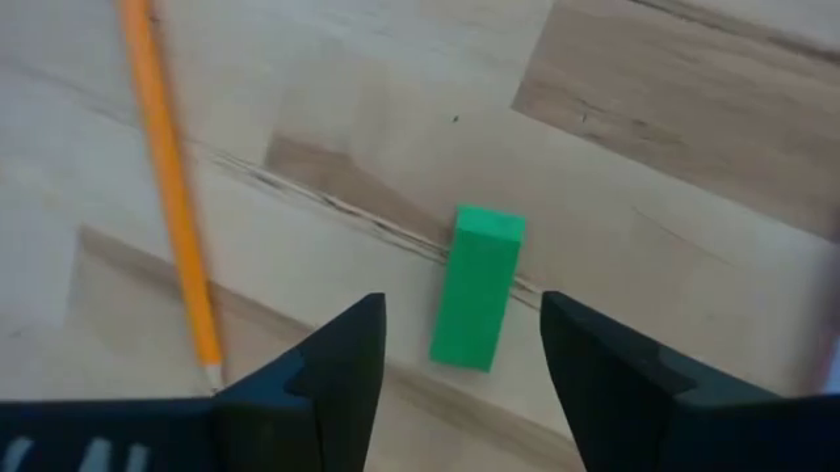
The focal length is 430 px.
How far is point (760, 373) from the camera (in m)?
0.127
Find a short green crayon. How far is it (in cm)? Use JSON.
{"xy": [475, 304], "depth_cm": 12.9}
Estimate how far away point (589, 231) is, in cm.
12.3
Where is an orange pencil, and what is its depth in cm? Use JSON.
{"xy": [171, 184], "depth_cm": 13.4}
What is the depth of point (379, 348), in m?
0.094
